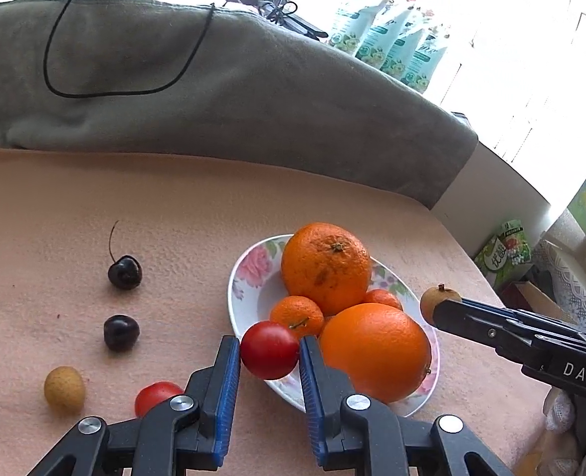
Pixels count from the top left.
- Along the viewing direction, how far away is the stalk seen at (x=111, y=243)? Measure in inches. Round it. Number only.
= 9
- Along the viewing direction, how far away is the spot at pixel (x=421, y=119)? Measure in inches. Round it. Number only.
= 17
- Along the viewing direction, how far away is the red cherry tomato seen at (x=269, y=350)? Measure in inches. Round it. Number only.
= 4
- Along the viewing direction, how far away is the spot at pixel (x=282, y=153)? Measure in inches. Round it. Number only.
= 15
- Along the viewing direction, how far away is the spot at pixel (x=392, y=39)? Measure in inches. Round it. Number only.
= 19
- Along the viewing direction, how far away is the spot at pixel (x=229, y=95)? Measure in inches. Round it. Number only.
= 12
